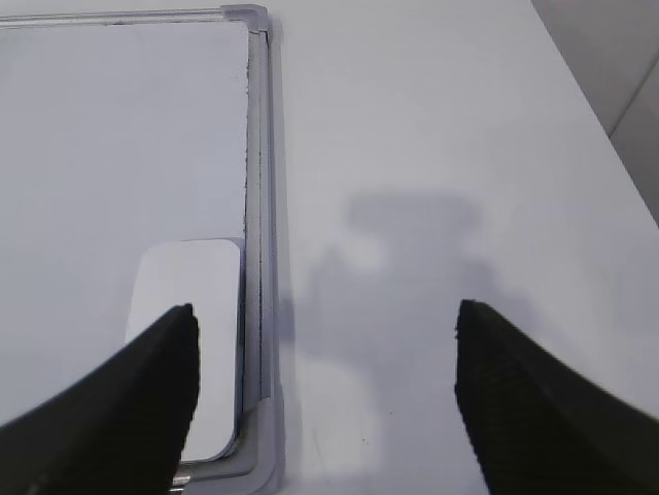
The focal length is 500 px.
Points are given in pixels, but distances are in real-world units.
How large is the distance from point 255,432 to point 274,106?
26.9cm

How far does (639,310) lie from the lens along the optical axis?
33.0 centimetres

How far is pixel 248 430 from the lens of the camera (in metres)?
0.261

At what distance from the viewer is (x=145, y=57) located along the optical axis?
457mm

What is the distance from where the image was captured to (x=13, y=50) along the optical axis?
0.457 m

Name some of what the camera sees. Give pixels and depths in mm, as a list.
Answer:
- white table (443, 155): 406 mm

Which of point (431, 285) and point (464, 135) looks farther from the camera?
point (464, 135)

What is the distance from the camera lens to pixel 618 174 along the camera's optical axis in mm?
400

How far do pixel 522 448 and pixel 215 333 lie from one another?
0.200m

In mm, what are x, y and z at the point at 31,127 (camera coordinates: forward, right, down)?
(398, -235, -79)

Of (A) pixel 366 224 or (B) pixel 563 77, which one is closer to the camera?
(A) pixel 366 224

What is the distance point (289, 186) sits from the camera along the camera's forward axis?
0.379 metres

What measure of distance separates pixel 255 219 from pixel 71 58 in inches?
9.86

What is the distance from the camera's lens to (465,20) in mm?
518

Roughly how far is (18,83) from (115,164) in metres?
0.139

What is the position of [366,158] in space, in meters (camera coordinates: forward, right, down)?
(0.401, 0.027, -0.056)

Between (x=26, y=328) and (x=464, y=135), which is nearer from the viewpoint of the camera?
(x=26, y=328)

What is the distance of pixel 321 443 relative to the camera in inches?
10.80
